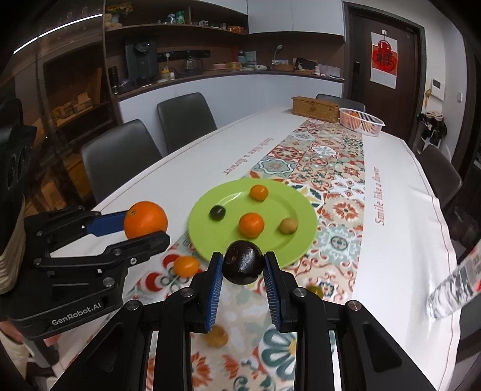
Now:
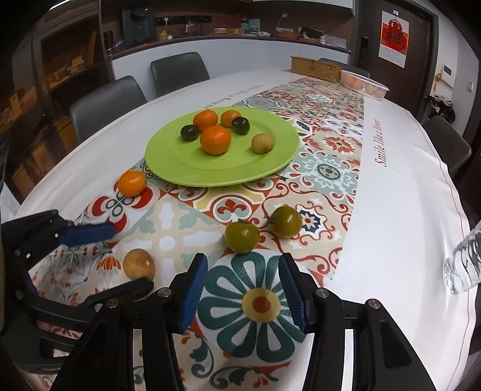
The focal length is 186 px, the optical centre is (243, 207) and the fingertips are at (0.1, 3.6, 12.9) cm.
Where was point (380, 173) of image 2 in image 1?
[380, 233]
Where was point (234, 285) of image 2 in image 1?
[283, 340]
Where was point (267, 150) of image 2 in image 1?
[292, 232]
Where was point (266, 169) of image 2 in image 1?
[296, 255]
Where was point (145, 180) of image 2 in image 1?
[198, 264]
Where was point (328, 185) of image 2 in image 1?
[339, 256]
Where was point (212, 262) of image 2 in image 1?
[267, 326]
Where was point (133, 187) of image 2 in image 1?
[189, 271]
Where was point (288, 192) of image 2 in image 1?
[311, 267]
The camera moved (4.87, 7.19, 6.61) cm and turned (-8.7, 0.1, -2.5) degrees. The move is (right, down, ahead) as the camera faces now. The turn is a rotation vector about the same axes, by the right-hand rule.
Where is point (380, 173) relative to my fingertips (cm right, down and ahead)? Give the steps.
In image 1: (380, 233)
Lens distortion: too large to triangulate
Depth by eye ≈ 22.7 cm
Right of the camera ≈ 21.3 cm
Down from the camera ≈ -5.3 cm
Offset = (right, down, depth) - fingertips = (21.3, -5.3, 22.7) - (0.1, 3.6, 12.9) = (21.2, -8.9, 9.8) cm
Between the fingers? no
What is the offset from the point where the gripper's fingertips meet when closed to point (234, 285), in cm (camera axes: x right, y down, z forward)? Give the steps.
In image 1: (283, 340)
Lens distortion: too large to triangulate
Depth by eye ≈ 13.6 cm
Right of the camera ≈ -0.7 cm
Down from the camera ≈ 6.1 cm
Offset = (right, down, depth) - fingertips = (-0.7, 6.1, 13.6) - (0.1, 3.6, 12.9) = (-0.8, 2.5, 0.7) cm
Between the fingers? no
